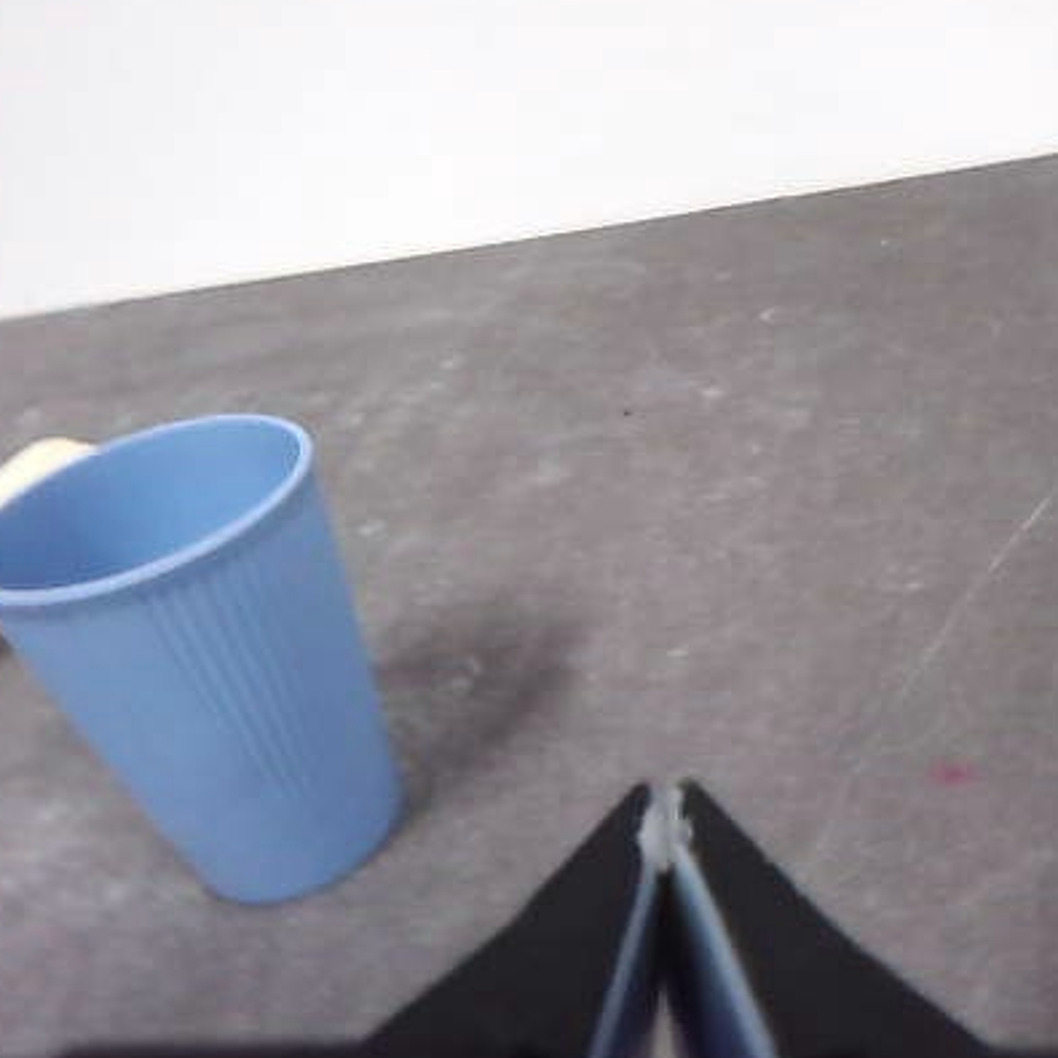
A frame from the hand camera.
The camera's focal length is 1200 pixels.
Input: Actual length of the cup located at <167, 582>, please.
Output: Somewhere around 4.8 inches.
